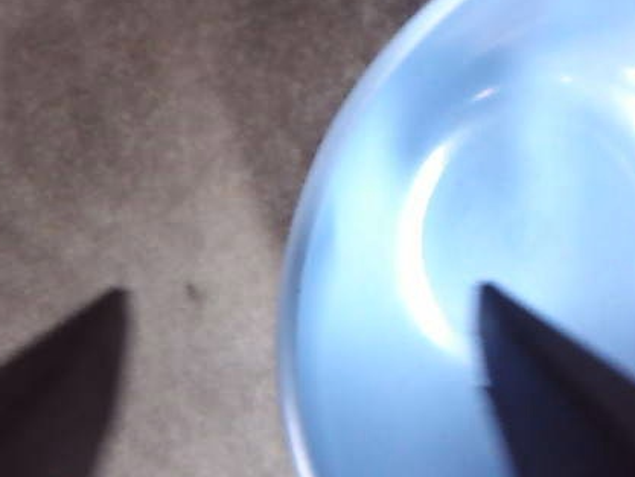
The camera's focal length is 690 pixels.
Input: Measure the sideways offset of the bowl at (567,197) from the jaws. (Unit: cm)
Output: The side-to-side move that centers the gripper on the bowl at (567,197) is 5.9 centimetres to the right.
Input: How far ahead of the fingertips is the bowl at (567,197), measured along the gripper's pointing direction? (Unit: cm)
Output: To be level with the bowl at (567,197), the gripper must still advance 3.8 centimetres.
